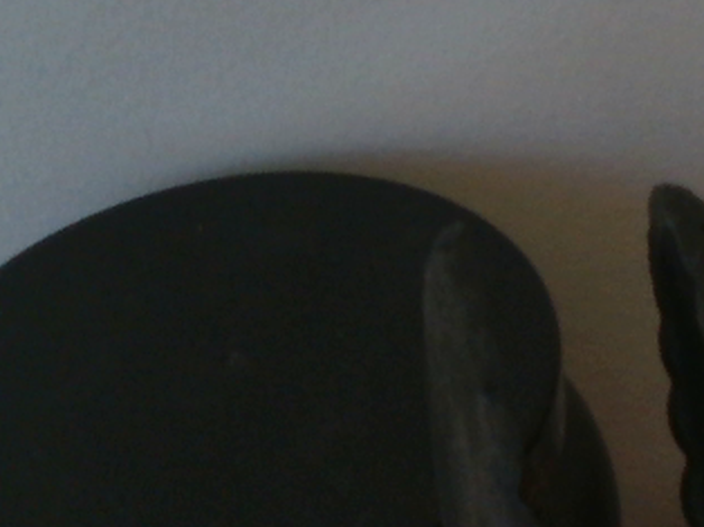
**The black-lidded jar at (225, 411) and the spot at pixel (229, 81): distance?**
About 7.6 centimetres.

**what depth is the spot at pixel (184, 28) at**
About 26.3 centimetres.

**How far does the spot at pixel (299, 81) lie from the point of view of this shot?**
About 27.2 centimetres.

